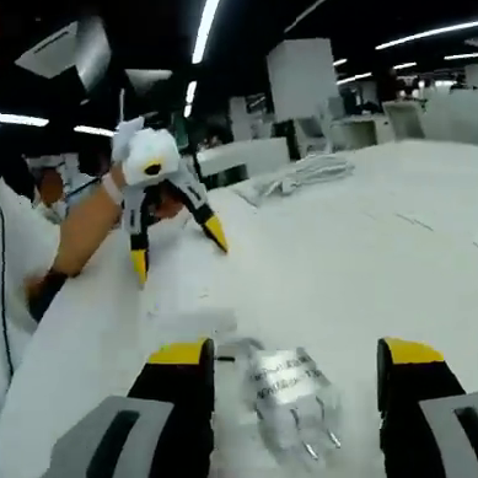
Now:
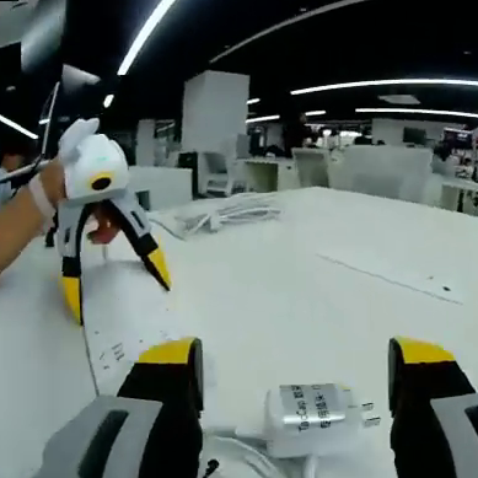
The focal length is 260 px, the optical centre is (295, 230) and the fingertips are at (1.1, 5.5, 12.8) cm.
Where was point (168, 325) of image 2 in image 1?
[222, 283]
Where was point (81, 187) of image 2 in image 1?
[137, 174]
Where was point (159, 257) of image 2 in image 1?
[216, 224]
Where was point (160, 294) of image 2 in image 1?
[219, 256]
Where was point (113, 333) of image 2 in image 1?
[168, 293]
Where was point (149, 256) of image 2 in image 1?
[206, 224]
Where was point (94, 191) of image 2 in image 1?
[148, 176]
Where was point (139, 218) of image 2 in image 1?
[196, 191]
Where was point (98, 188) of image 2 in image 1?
[152, 173]
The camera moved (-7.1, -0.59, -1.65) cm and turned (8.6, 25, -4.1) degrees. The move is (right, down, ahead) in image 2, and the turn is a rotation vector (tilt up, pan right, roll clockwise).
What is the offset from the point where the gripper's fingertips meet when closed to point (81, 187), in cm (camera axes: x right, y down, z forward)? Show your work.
In image 1: (137, 174)
Lens distortion: too large to triangulate
Estimated depth ≈ 19.6 cm
Right of the camera ≈ -21.8 cm
Down from the camera ≈ -4.4 cm
From the fingertips = (right, down, depth) − fingertips = (-21.8, -4.4, 19.6) − (1.1, 5.5, 12.8) = (-22.9, -9.9, 6.8) cm
Between the fingers? no
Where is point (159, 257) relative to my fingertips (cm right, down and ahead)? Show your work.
In image 1: (216, 224)
Lens distortion: too large to triangulate
Estimated depth ≈ 28.0 cm
Right of the camera ≈ -16.3 cm
Down from the camera ≈ 3.3 cm
From the fingertips = (right, down, depth) − fingertips = (-16.3, 3.3, 28.0) − (1.1, 5.5, 12.8) = (-17.4, -2.2, 15.2) cm
Between the fingers? no
